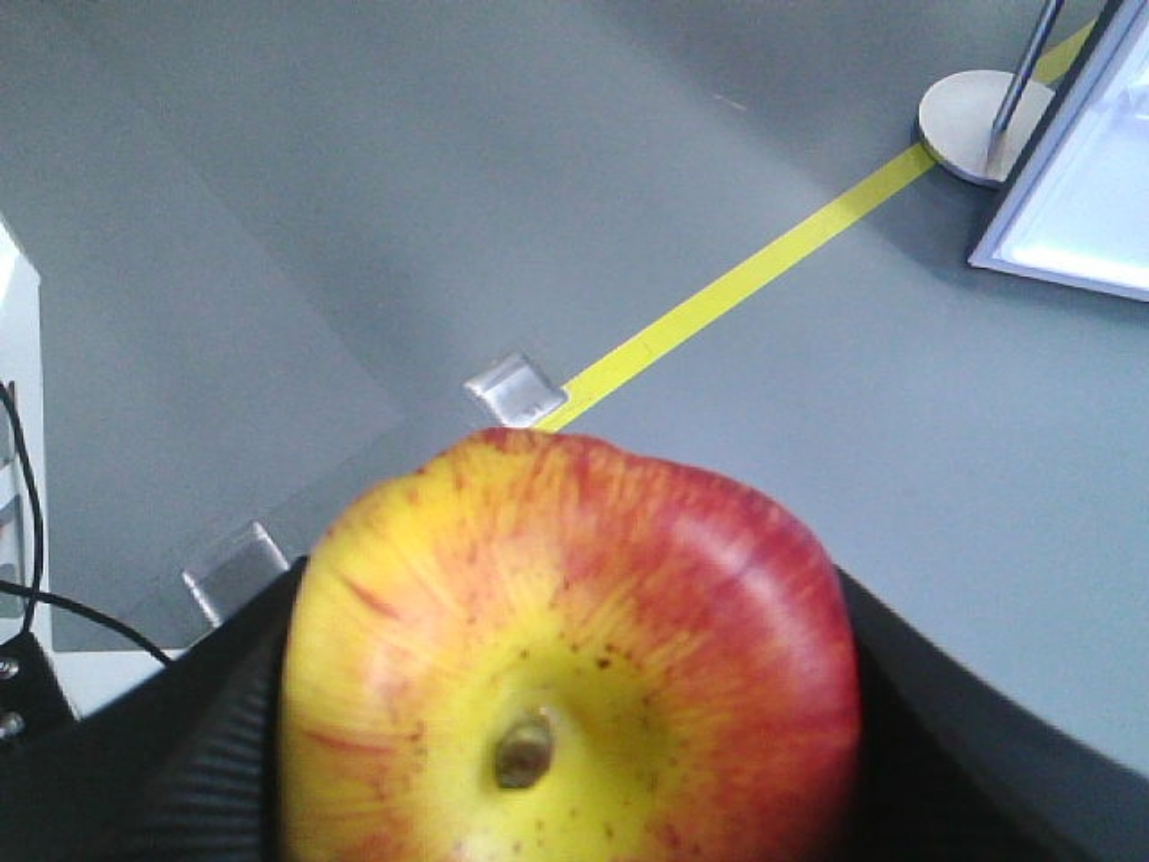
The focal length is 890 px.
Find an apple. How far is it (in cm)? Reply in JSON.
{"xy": [595, 593], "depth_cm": 9.4}
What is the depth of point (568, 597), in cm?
9.4
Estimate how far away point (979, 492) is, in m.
1.21
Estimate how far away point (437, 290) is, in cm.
139.0
